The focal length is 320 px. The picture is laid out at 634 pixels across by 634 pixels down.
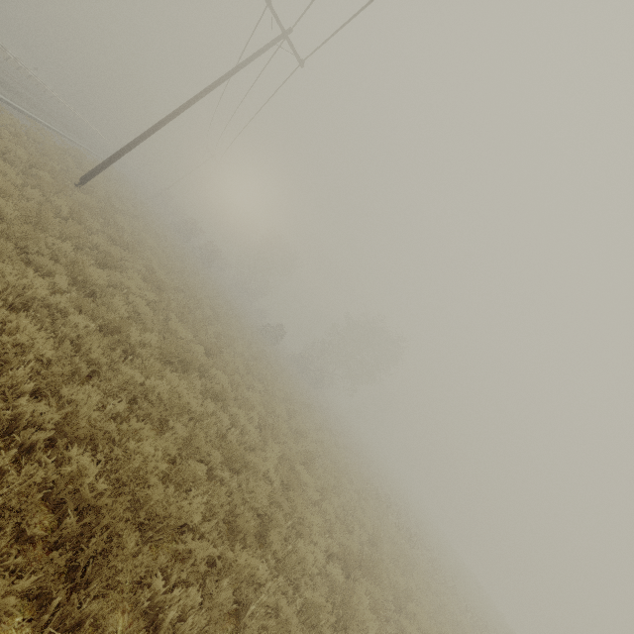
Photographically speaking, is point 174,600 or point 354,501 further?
point 354,501

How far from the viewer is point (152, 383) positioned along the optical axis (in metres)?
6.23

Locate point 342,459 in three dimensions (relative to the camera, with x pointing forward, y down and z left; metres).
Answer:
(17.97, 8.06, -1.43)

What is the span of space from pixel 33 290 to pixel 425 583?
54.5 ft

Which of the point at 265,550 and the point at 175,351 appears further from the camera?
the point at 175,351

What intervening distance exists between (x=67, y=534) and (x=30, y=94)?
30454mm

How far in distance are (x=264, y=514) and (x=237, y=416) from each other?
126 inches

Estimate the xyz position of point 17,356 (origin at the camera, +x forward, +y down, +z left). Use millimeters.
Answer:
(4266, 527, 4032)

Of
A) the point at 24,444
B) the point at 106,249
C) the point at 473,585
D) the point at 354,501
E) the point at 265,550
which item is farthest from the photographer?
the point at 473,585

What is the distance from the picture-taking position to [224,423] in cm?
820

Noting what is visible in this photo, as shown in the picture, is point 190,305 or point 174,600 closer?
point 174,600

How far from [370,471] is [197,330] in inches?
874

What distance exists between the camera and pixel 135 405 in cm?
579

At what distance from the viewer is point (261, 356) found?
23.5 metres

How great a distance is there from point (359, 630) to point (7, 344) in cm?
752

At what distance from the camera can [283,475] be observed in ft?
28.0

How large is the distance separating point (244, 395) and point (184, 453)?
19.8 feet

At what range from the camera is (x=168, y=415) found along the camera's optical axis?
248 inches

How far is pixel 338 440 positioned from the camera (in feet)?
77.2

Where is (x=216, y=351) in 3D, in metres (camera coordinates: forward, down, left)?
(12.29, 1.32, 3.90)

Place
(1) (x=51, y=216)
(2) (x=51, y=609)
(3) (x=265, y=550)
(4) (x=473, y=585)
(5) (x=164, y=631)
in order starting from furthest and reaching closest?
(4) (x=473, y=585) → (1) (x=51, y=216) → (3) (x=265, y=550) → (5) (x=164, y=631) → (2) (x=51, y=609)

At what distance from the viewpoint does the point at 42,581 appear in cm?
276
